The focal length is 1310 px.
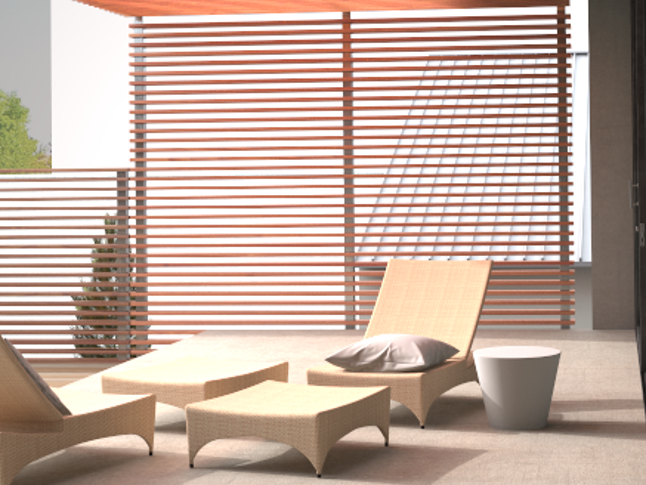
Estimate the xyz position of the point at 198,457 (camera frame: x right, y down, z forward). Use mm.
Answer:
(-586, 1031, 6534)

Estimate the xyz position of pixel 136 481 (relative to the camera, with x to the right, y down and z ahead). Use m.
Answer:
(-0.82, 1.06, 6.09)

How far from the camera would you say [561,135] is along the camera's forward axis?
1110 centimetres

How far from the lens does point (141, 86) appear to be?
39.2 ft

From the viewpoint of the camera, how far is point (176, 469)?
6.29 m

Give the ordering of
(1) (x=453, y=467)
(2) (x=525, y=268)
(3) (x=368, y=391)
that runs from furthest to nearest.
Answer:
(2) (x=525, y=268) → (3) (x=368, y=391) → (1) (x=453, y=467)

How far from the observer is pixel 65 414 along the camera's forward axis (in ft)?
20.3

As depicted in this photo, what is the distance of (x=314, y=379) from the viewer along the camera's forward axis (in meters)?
7.29

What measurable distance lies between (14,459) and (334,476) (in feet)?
4.50

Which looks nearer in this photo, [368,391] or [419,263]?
[368,391]

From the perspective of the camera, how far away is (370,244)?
453 inches

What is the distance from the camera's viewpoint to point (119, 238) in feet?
39.6

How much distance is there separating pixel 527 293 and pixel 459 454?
503cm

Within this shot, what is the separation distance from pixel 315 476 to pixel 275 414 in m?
0.33

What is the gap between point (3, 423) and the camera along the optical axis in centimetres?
627

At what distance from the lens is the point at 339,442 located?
22.2ft

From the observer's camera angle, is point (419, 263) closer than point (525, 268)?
Yes

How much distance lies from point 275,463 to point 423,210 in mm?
9229

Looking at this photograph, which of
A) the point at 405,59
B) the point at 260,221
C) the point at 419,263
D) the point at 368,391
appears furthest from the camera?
the point at 260,221

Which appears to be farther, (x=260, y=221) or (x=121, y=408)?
(x=260, y=221)

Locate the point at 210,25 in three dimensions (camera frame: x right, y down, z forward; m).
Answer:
(-0.99, -1.93, 11.75)

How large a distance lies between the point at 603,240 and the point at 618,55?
5.22 ft

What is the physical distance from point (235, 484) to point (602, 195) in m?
5.92
